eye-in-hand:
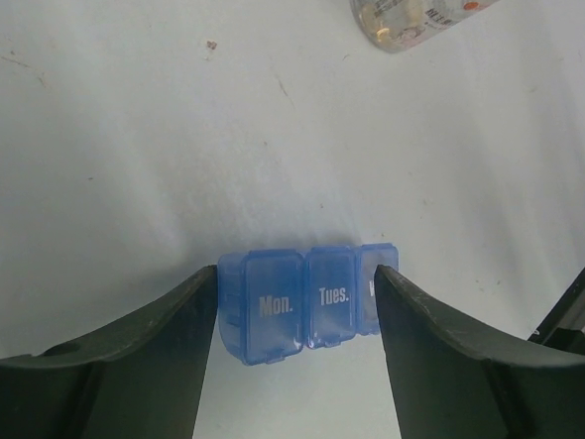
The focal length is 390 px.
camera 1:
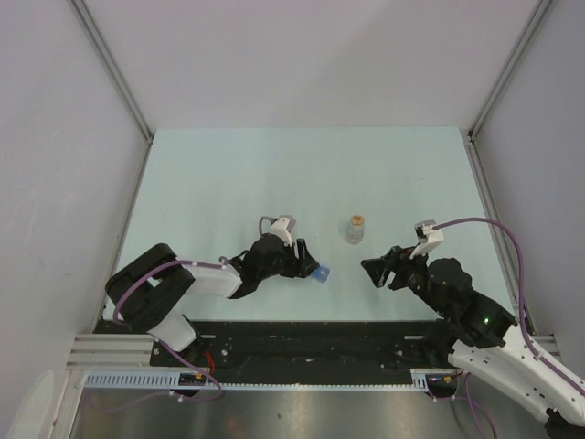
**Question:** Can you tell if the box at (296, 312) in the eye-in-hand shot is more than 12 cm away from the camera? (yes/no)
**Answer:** yes

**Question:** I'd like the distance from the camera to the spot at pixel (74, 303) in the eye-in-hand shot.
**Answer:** about 13.1 cm

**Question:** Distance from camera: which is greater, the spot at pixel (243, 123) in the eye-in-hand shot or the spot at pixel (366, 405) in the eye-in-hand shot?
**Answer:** the spot at pixel (366, 405) in the eye-in-hand shot

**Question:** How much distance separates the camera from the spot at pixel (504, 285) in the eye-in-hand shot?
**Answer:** about 26.6 cm

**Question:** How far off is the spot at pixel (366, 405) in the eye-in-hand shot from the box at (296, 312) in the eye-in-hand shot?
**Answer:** about 8.6 cm

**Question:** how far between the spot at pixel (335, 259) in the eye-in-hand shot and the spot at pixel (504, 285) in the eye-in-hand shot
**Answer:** about 17.3 cm

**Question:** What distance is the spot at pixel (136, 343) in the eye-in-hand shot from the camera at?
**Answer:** about 7.8 cm

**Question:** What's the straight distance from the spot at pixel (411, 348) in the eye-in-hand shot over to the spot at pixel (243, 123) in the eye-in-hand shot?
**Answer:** about 11.4 cm

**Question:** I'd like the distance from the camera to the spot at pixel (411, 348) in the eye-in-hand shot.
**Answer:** about 10.2 cm

